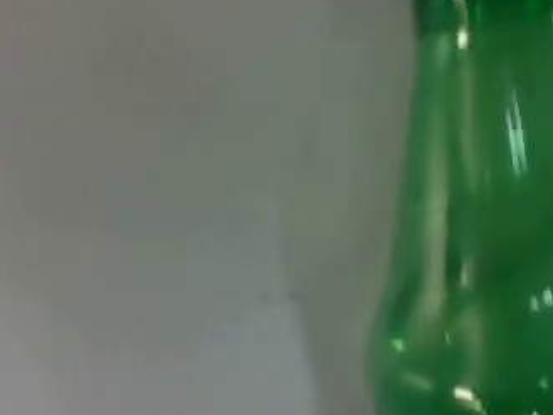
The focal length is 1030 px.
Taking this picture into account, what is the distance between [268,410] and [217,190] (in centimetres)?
4.4

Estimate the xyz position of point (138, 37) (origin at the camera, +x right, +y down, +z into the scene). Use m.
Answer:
(-0.024, -0.029, 0.183)

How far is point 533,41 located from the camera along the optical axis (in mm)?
171

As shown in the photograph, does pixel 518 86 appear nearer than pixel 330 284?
Yes

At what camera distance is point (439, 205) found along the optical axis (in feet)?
0.586

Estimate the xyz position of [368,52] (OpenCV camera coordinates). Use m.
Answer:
(0.017, -0.028, 0.190)

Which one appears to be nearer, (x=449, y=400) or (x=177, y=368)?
(x=449, y=400)

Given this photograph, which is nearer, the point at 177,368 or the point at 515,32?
the point at 515,32

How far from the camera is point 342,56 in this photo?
18.9 centimetres

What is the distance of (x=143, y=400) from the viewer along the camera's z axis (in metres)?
0.194

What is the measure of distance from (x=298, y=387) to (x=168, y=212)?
0.043 metres

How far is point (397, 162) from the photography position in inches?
7.63

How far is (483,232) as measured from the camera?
173 mm

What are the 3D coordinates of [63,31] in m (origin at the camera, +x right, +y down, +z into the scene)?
(-0.036, -0.030, 0.181)

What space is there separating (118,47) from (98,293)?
0.145 feet

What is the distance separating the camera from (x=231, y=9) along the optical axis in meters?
0.185

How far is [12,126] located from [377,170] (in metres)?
0.066

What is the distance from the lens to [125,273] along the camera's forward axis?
190 millimetres

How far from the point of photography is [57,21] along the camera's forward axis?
0.592ft

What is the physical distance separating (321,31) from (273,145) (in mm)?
22
